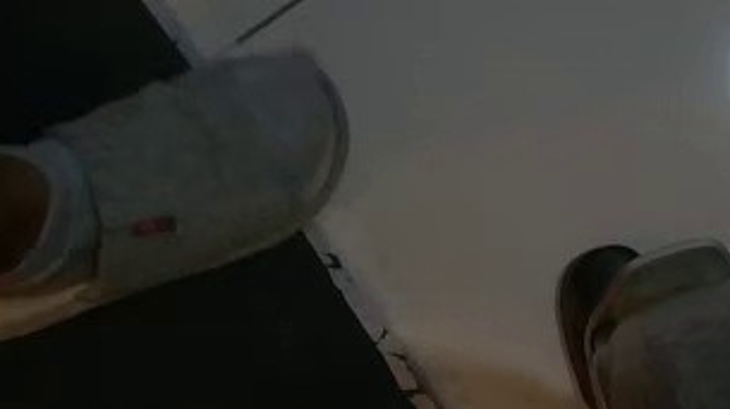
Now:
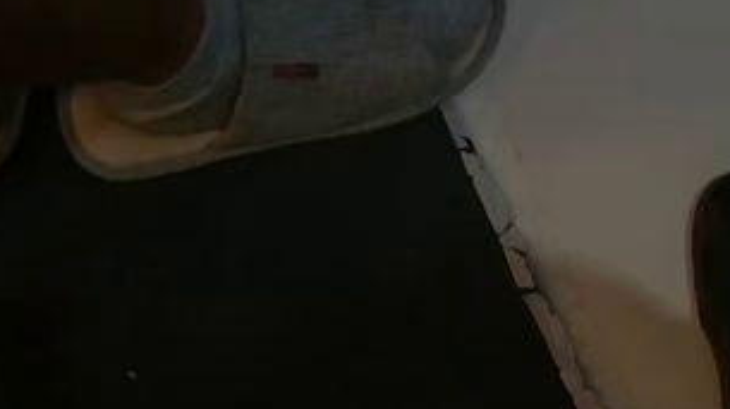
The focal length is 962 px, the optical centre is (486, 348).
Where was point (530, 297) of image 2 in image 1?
[415, 398]
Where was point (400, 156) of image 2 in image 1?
[269, 282]
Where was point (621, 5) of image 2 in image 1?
[460, 110]
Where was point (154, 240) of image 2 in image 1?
[37, 397]
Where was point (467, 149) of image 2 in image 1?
[334, 265]
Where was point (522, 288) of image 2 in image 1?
[407, 390]
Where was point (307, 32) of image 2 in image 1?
[157, 180]
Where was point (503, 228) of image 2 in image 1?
[379, 335]
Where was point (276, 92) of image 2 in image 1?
[135, 241]
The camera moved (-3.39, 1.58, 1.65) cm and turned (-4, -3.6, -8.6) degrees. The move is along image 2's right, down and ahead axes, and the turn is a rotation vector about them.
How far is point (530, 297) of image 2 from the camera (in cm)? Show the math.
In image 1: (415, 398)
Lens distortion: small
Without the rotation = (415, 398) rotated by (4, 3.6, 8.6) degrees = (474, 324)
Shift in x = 474 - 530 = -56 px
Pixels from centre = 474 - 486 = -12 px
Depth = (focal length × move right - pixels from centre × move ahead) / shift = (962 × (-3.39) - (-12) × 1.65) / (-56) = (-3261.18 - (-19.8)) / (-56) = -3241.38 / (-56) = 57.9 cm
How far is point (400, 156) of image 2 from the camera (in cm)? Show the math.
In image 1: (269, 282)
Lens distortion: small
Without the rotation = (269, 282) rotated by (4, 3.6, 8.6) degrees = (347, 188)
Shift in x = 347 - 400 = -53 px
Pixels from centre = 347 - 486 = -139 px
Depth = (focal length × move right - pixels from centre × move ahead) / shift = (962 × (-3.39) - (-139) × 1.65) / (-53) = (-3261.18 - (-229.35)) / (-53) = -3031.83 / (-53) = 57.2 cm
